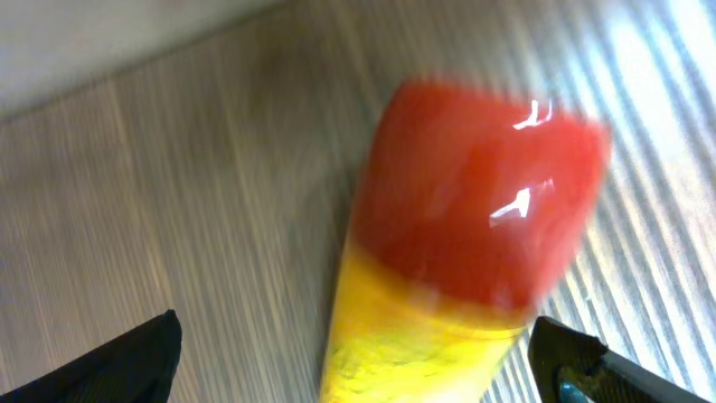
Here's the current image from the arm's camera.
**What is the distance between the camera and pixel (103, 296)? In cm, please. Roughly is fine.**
18 centimeters

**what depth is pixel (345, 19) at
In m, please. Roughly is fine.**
0.17 meters

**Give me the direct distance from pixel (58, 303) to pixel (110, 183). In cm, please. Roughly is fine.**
7 centimeters

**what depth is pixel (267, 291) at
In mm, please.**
171 millimeters

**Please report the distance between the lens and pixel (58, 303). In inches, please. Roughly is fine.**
7 inches

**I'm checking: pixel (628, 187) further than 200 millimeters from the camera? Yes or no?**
no

